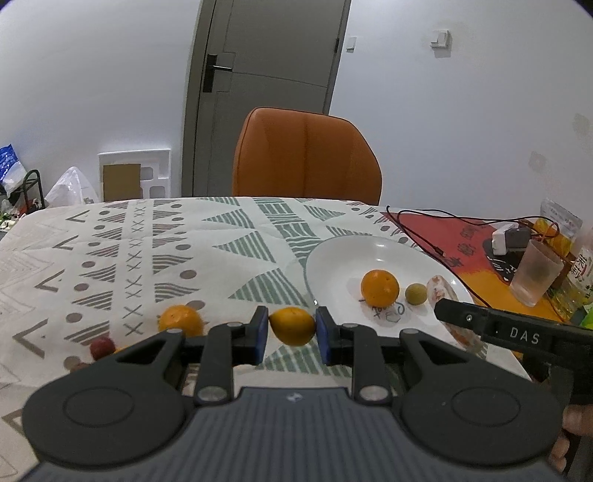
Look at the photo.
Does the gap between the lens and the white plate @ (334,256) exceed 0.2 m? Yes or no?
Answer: Yes.
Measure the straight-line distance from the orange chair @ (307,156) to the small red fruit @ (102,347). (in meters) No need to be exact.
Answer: 0.71 m.
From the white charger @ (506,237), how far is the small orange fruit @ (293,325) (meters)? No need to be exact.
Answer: 0.59 m.
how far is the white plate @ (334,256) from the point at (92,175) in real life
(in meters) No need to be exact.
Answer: 1.63 m.
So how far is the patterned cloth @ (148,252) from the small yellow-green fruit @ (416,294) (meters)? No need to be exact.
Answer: 0.31 m.
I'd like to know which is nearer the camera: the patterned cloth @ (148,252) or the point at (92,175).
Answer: The patterned cloth @ (148,252).
